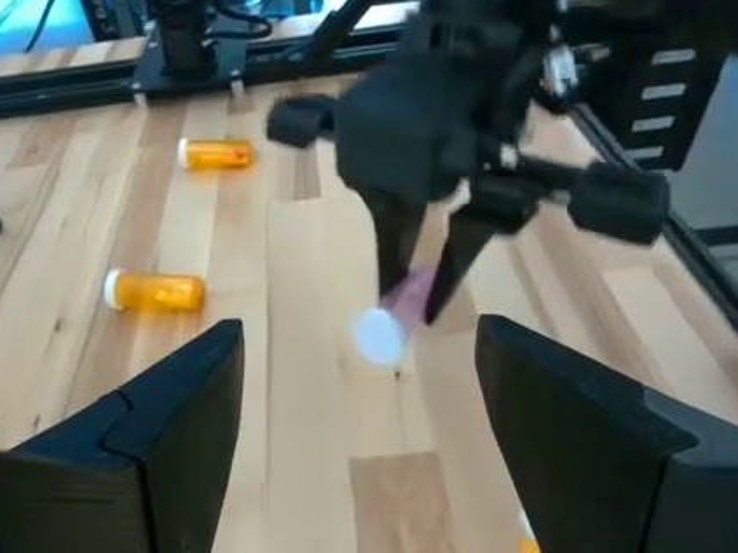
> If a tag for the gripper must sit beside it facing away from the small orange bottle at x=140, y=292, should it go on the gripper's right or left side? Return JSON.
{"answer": "right"}
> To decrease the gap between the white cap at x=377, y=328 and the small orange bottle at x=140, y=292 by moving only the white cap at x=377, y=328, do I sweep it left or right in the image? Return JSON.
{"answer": "left"}
